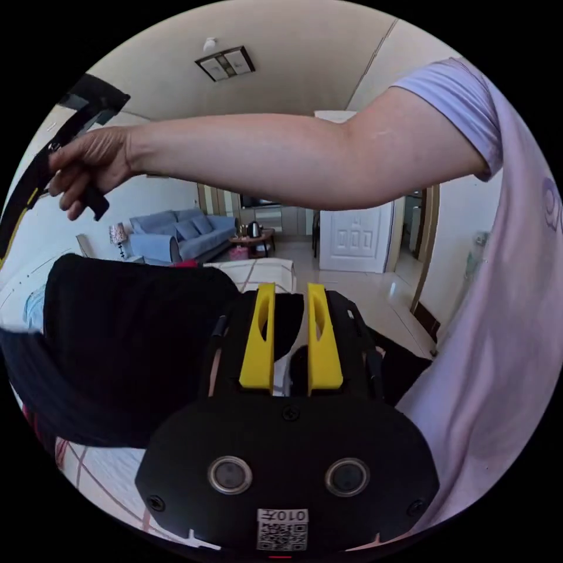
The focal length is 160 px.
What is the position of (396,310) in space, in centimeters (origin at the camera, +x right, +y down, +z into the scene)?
(109.8, 22.2, 136.9)

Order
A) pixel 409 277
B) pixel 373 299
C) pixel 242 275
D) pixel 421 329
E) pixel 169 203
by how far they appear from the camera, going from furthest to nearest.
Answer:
pixel 169 203
pixel 409 277
pixel 373 299
pixel 421 329
pixel 242 275

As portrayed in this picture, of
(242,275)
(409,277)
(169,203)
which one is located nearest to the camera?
(242,275)

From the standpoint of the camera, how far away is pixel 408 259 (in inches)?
100.82

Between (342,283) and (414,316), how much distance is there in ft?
2.981

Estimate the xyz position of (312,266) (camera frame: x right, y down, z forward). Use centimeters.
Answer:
(44.1, -31.2, 240.1)

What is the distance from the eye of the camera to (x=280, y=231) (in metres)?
3.718

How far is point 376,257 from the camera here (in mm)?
2035

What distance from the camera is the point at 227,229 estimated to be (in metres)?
3.104

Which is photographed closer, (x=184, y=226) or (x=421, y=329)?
(x=421, y=329)

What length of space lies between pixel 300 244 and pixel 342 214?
166.0 cm

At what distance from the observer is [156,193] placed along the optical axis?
82.38 inches

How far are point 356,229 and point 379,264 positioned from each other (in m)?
0.593

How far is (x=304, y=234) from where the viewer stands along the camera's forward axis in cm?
371.4

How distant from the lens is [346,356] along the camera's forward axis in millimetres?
71

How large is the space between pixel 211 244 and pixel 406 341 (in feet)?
9.370

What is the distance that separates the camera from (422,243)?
2404mm

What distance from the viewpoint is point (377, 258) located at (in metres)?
2.037

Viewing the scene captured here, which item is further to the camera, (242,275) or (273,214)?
(273,214)

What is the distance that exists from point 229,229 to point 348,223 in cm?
234.0

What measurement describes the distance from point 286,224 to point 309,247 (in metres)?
0.843

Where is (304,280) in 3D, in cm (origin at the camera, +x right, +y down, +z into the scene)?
(26.5, -9.4, 200.9)

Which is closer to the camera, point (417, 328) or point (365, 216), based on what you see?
point (417, 328)
